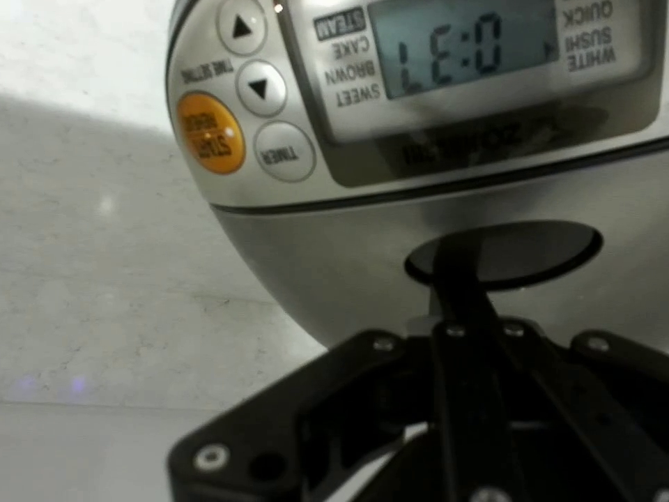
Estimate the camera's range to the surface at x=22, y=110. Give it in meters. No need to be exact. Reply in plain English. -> Along the camera's viewing axis, the surface at x=22, y=110 is 0.39 m out.
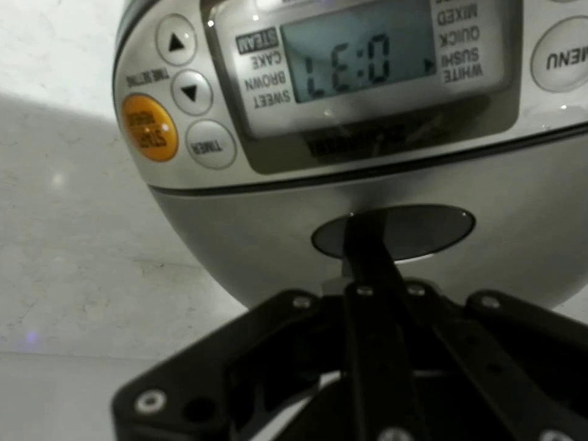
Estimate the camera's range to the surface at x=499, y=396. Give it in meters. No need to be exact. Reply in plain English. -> Along the camera's viewing axis, the surface at x=499, y=396 is 0.08 m out.
